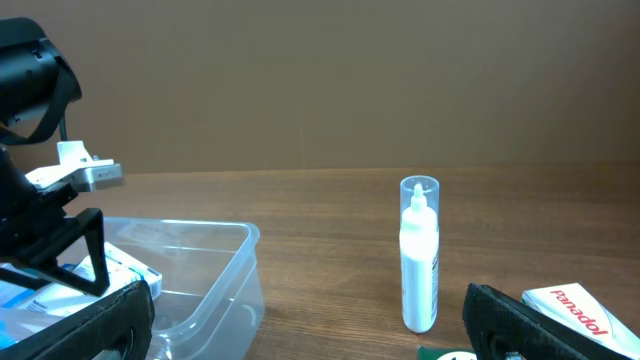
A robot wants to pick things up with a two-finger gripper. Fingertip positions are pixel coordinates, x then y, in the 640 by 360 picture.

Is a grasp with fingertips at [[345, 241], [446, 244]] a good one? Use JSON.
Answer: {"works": false, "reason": "misses"}

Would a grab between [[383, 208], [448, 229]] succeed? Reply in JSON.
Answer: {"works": true}

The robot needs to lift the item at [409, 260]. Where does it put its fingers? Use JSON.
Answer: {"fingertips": [[374, 214], [466, 219]]}

